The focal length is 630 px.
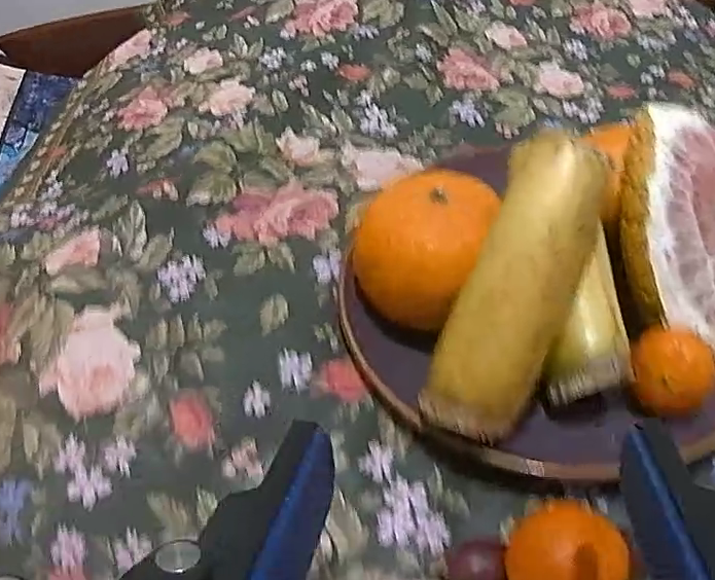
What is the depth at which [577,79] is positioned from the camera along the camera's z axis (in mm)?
448

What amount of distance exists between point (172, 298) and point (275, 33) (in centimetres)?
32.5

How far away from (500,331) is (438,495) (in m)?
0.06

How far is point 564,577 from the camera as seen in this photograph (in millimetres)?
154

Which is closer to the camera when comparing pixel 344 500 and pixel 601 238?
pixel 344 500

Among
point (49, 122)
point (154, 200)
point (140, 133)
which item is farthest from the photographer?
point (49, 122)

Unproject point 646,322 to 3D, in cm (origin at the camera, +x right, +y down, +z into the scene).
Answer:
(11.3, 1.3, 23.1)

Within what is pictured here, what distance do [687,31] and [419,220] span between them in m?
0.46

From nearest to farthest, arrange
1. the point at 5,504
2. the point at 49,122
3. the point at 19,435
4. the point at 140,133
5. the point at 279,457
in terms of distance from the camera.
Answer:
1. the point at 279,457
2. the point at 5,504
3. the point at 19,435
4. the point at 140,133
5. the point at 49,122

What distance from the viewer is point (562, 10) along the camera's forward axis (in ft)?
1.69

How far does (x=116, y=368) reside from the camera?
0.778 ft

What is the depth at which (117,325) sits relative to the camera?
25.1 centimetres

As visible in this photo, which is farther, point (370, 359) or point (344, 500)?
point (370, 359)

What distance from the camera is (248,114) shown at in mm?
380

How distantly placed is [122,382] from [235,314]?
0.184 feet

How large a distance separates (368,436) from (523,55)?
1.203 ft

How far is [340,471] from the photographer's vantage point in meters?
0.22

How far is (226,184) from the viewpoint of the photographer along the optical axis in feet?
1.09

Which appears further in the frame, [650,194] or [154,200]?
[154,200]

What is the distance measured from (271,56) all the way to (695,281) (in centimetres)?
38.3

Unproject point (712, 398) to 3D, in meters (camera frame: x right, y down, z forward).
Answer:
(0.135, 0.043, 0.215)

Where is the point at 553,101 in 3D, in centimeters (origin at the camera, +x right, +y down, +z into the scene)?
(13.9, -13.8, 42.9)

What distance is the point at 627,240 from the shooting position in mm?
236
